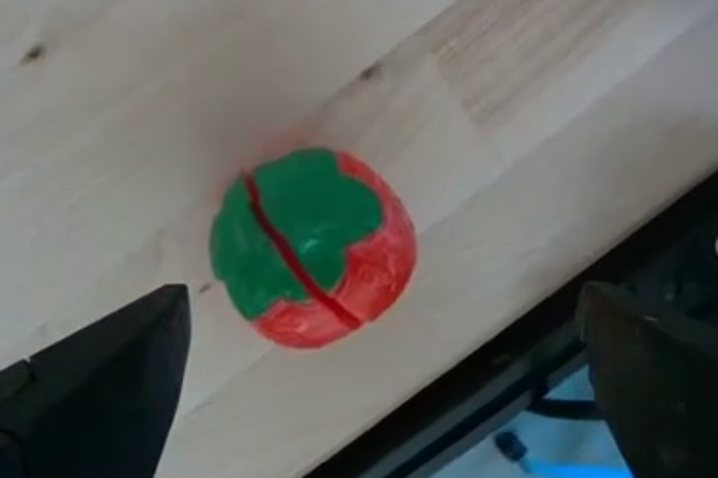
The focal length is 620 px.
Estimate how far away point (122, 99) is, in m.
0.138
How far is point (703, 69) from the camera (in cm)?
16.7
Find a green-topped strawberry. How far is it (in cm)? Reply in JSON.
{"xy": [313, 250], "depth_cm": 11.7}
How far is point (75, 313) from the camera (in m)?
0.156
